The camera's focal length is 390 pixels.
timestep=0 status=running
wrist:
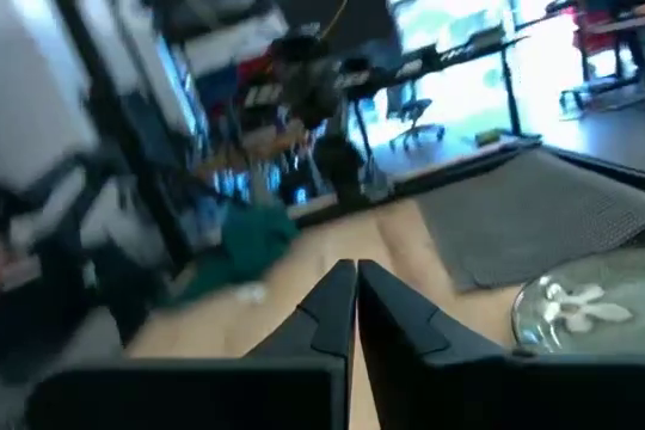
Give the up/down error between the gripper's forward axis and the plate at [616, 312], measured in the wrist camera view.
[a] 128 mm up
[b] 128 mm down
b
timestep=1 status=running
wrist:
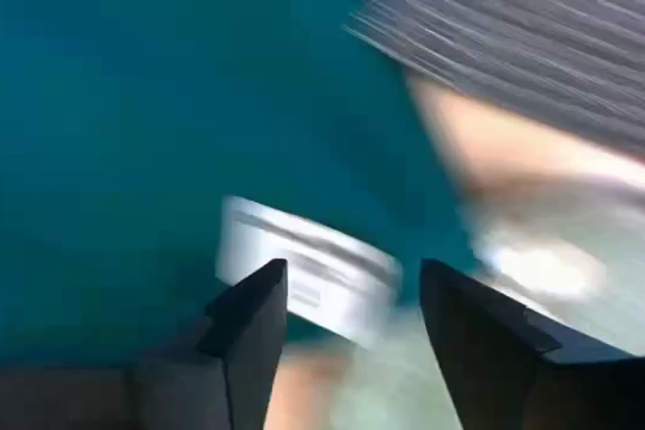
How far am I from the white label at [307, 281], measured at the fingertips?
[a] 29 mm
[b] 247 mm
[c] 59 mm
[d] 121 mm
c
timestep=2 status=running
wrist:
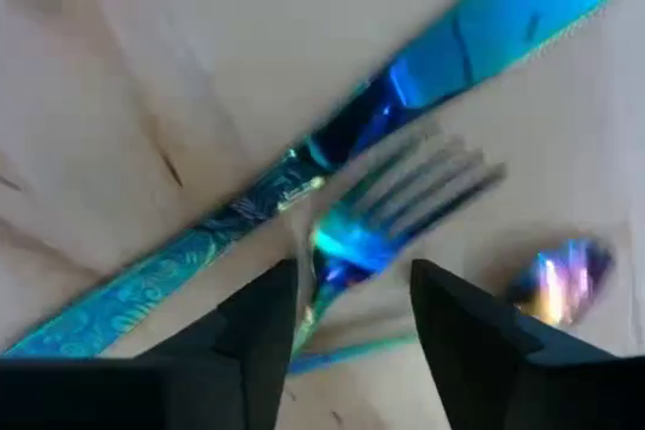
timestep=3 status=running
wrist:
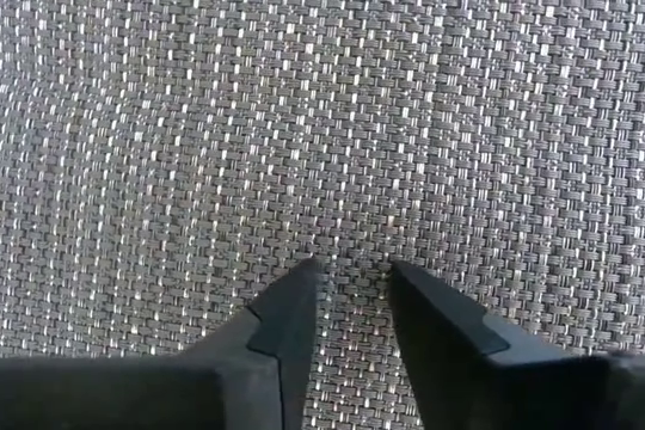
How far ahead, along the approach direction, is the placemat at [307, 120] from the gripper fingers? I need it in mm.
20 mm.
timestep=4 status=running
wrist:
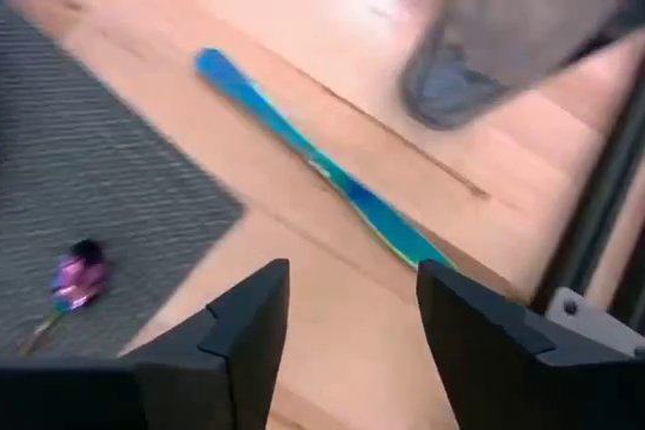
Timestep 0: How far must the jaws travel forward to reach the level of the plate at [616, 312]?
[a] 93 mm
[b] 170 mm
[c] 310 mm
b
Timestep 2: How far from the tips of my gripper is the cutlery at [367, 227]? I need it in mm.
17 mm.
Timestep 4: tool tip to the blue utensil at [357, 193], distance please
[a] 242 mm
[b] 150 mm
b
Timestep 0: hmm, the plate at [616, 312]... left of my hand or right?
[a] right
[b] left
a
